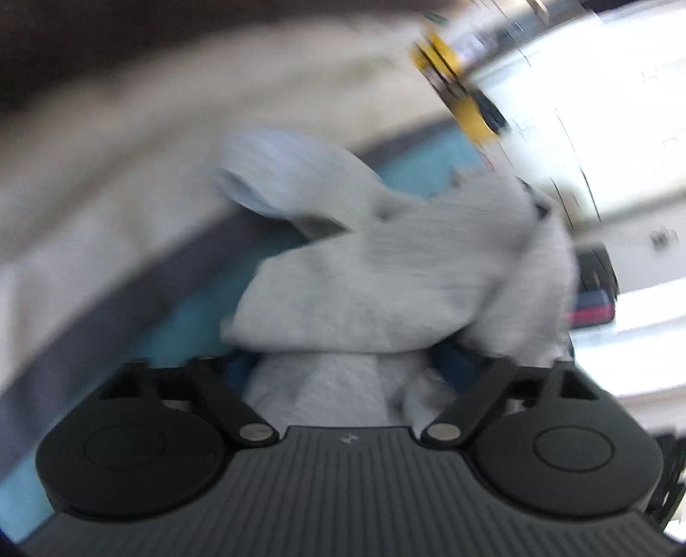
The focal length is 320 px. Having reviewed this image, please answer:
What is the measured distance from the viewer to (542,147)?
1308mm

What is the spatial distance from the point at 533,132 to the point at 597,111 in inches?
15.12

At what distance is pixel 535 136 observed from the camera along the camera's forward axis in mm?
1291

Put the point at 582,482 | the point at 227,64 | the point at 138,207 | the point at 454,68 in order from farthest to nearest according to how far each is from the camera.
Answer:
1. the point at 454,68
2. the point at 227,64
3. the point at 138,207
4. the point at 582,482

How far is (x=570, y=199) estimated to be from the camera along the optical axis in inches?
55.49

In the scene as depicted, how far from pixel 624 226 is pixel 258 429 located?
203.3cm

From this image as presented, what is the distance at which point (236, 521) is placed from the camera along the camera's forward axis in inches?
1.61

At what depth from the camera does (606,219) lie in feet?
4.46

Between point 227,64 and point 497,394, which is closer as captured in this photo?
point 497,394

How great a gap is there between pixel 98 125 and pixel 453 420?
0.19 meters

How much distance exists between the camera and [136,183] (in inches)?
4.89

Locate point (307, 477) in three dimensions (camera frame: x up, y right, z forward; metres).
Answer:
(-0.038, -0.008, 0.052)

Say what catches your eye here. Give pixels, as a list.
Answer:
- cream blanket (107, 180)

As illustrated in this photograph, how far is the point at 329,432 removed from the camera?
6.4 cm

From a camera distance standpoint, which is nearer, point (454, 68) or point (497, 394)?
point (497, 394)

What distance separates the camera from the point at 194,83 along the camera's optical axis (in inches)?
5.89

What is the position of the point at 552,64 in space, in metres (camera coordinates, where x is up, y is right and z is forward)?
(0.971, 0.926, 1.005)

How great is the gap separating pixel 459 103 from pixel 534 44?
20.29 inches
